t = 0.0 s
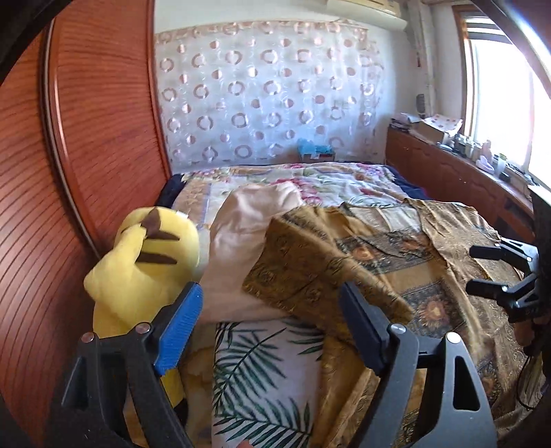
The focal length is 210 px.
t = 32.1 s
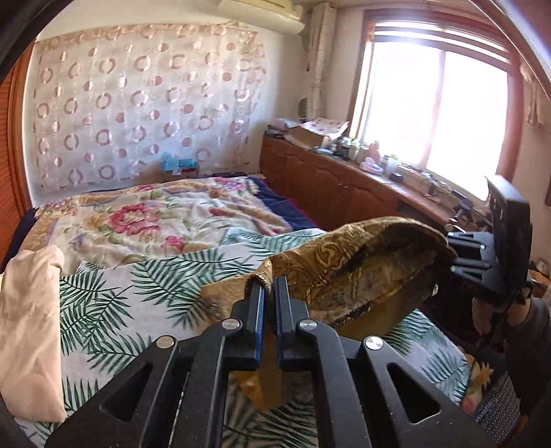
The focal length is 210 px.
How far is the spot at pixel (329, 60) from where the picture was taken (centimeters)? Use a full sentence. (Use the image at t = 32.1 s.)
Along the camera's viewing axis, the spot at pixel (329, 60) is 150.7 cm out.
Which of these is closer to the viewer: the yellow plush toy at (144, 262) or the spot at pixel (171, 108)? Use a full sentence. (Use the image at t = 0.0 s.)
From the camera's viewpoint, the closer of the yellow plush toy at (144, 262) and the spot at pixel (171, 108) is the yellow plush toy at (144, 262).
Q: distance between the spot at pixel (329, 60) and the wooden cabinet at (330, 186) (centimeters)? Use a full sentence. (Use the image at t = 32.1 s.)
The direct distance between the spot at pixel (329, 60) and the wooden cabinet at (330, 186) works out to 133.9 cm.
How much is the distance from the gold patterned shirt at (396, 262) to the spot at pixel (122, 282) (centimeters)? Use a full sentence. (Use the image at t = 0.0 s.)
The straight-line distance between the gold patterned shirt at (396, 262) and the spot at pixel (122, 282) is 43.7 cm.
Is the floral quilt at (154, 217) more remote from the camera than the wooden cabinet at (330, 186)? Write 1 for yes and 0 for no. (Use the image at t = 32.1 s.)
0
